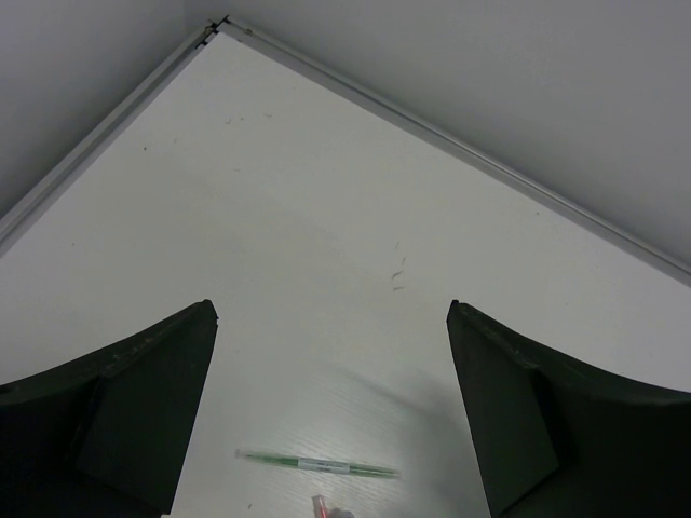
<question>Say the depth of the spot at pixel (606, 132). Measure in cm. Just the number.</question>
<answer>56.4</answer>
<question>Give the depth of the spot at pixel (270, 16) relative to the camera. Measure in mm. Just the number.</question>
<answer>612</answer>
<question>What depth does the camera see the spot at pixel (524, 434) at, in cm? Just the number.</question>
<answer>8.8</answer>
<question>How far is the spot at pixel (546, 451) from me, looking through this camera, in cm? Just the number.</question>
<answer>7.7</answer>
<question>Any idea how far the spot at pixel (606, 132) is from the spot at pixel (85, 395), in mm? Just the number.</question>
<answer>656</answer>
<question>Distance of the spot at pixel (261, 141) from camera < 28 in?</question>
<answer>Yes.</answer>
